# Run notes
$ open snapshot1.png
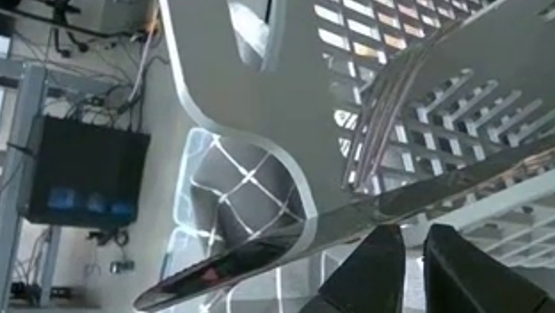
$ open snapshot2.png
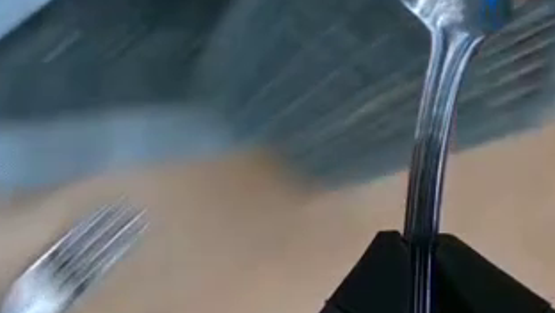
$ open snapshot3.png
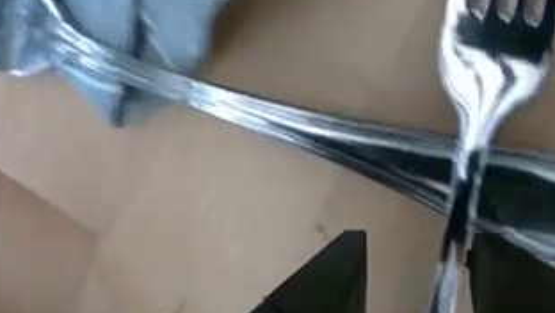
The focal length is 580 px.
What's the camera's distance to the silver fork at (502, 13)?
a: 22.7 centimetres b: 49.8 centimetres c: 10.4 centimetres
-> c
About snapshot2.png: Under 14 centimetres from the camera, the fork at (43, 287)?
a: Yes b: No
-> b
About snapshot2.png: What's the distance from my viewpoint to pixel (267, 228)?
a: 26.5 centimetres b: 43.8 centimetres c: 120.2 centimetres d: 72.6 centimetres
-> a
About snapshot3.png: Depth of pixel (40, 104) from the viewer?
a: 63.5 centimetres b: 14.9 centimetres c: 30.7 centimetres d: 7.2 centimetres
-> b
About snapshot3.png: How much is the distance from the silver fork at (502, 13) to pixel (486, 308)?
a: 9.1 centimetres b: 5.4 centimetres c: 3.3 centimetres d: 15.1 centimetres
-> b
